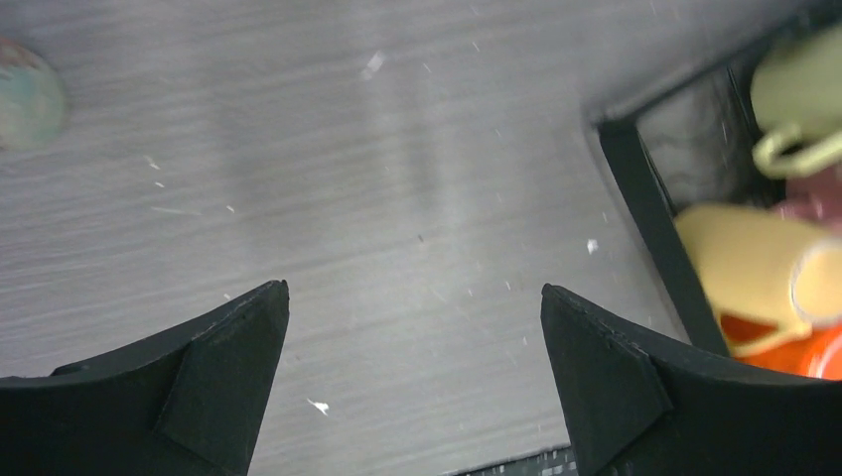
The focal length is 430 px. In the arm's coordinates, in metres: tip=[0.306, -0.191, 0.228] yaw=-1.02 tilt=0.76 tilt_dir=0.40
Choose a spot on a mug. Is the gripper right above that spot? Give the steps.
Mug: pixel (796, 83)
Going straight down, the gripper lands at: (383, 230)
Error right in the image ~ 0.297 m
Error up in the image ~ 0.110 m
Image right, in the arm's axes = (cos(yaw), sin(yaw)) = (cos(-1.02), sin(-1.02)) = (0.523, -0.852)
Image up, in the arm's axes = (-sin(yaw), cos(yaw)) = (0.852, 0.523)
Move = error right * image right + error up * image up = 0.297 * (0.523, -0.852) + 0.110 * (0.852, 0.523) = (0.249, -0.196) m
New position = tip + move = (0.306, -0.191) + (0.249, -0.196) = (0.555, -0.387) m
Length of the move = sqrt(0.249**2 + (-0.196)**2) = 0.317 m
Lined up (within 0.02 m)? 0.317 >= 0.02, so no
